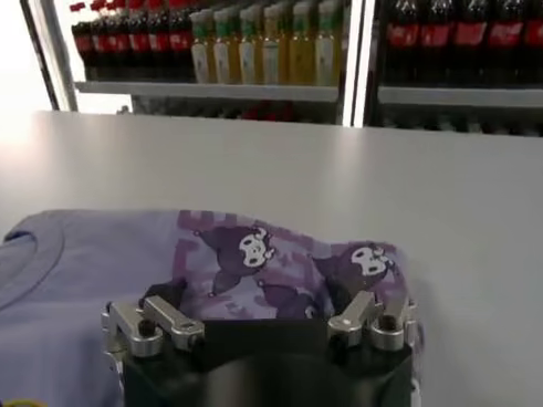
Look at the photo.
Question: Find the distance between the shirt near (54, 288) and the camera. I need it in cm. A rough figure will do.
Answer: approximately 23 cm

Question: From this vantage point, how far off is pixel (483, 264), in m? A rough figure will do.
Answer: approximately 0.26 m

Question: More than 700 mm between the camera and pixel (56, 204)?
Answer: no

